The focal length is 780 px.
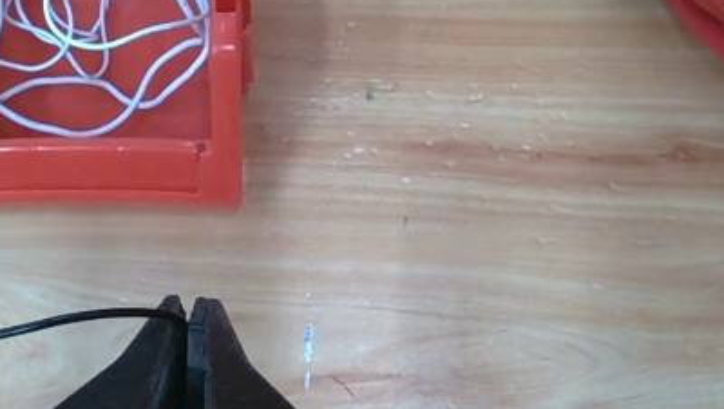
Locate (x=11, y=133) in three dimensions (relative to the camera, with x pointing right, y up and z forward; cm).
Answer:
(-14.0, 2.9, 29.5)

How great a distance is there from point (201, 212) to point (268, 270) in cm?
3.6

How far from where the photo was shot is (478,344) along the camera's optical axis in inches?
12.16

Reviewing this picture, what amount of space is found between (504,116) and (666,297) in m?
0.092

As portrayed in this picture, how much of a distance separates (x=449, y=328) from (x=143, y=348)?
8.34 inches

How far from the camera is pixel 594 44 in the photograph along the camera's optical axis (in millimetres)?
337

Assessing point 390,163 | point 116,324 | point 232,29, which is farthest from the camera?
point 390,163

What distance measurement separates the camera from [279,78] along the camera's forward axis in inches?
12.75

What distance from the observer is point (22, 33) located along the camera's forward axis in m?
0.304

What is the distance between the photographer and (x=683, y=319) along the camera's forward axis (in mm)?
317

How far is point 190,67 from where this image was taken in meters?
0.285

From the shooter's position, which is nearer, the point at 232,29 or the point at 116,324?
the point at 232,29

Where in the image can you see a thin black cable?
(8, 332)

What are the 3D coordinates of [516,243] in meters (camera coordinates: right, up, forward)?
(0.059, -0.015, 0.318)

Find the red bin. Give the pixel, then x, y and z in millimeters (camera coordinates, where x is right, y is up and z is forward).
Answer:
(62,176), at (-109, 10, 270)

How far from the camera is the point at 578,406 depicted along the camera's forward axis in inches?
12.11

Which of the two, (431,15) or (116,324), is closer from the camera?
(116,324)

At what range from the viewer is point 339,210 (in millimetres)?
315

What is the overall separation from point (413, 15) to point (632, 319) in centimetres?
14.8
